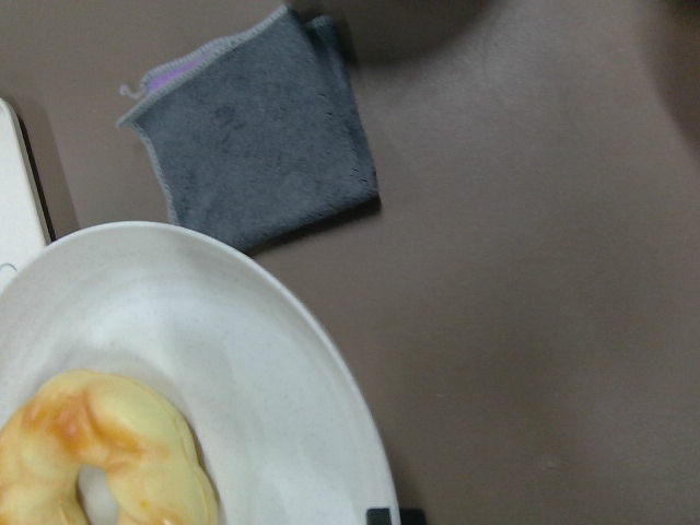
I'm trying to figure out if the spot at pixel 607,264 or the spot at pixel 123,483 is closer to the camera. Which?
The spot at pixel 123,483
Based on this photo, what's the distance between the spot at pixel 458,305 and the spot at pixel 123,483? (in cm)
17.7 cm
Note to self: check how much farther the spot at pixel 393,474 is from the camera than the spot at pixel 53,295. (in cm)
7.7 cm
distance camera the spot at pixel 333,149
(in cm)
28.8 cm
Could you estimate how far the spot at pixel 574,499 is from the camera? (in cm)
25.2 cm
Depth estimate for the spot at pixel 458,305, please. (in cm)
27.4 cm
